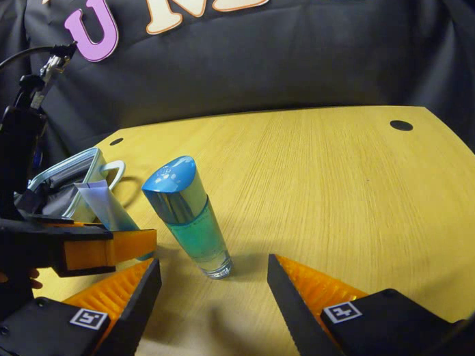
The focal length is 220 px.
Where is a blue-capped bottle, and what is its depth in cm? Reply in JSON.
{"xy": [173, 206], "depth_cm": 13.3}
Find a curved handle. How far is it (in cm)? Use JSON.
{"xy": [116, 165], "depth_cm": 44.0}
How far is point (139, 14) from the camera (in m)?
0.511
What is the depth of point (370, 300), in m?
0.064
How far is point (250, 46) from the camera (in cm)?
50.0
